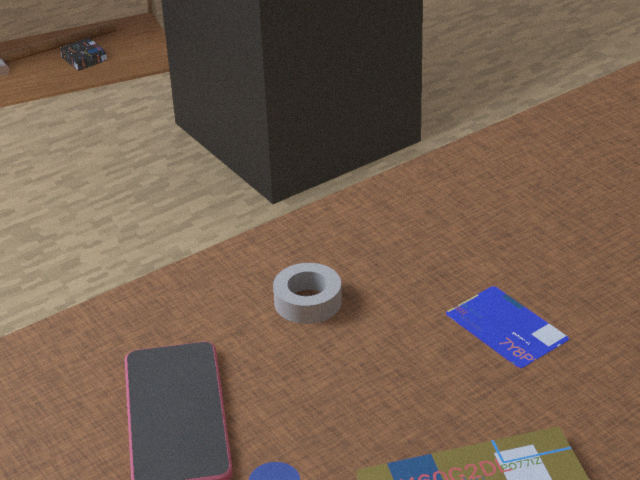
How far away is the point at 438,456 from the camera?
3.080 ft

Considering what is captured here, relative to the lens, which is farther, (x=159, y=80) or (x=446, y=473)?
(x=159, y=80)

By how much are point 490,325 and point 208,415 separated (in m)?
0.238

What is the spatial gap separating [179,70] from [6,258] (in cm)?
53.2

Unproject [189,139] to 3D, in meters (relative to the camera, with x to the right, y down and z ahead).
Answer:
(-0.271, -0.209, 2.793)

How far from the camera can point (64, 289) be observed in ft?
7.901

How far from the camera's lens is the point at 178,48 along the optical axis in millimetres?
2683

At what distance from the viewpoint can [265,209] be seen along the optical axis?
2.584 meters

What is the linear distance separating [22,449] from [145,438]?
90 mm

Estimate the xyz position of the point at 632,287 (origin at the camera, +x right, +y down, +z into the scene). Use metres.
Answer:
(0.254, 0.039, 1.094)

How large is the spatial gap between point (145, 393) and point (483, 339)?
26.4cm

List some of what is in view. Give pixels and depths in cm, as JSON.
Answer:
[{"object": "phone", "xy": [176, 414], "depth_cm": 98.2}]

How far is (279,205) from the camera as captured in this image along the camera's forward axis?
2593 mm

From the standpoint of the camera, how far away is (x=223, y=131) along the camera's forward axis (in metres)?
2.652

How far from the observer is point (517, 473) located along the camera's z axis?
3.030 feet

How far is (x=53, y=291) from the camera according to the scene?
240.5cm

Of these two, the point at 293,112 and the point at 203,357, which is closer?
the point at 203,357

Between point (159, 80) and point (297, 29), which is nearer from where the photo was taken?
point (297, 29)
